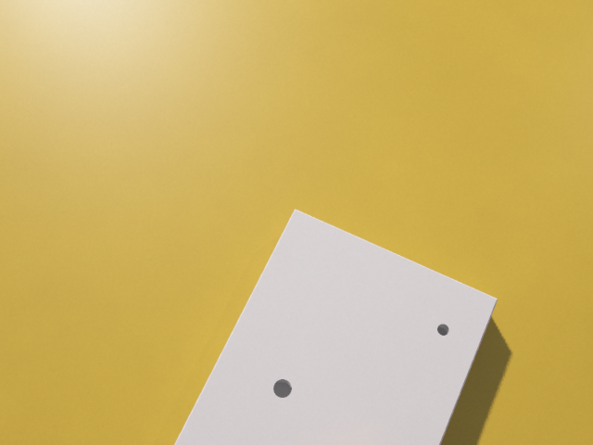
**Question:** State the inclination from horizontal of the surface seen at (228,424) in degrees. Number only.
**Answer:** 0

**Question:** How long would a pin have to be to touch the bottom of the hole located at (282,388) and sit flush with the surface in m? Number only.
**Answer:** 0.006

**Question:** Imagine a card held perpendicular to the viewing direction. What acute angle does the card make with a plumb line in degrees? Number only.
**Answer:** 69

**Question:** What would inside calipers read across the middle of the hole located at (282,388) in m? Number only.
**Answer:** 0.006

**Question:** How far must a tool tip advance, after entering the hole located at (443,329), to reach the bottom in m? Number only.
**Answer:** 0.005

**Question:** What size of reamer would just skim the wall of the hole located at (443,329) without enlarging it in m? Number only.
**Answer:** 0.004

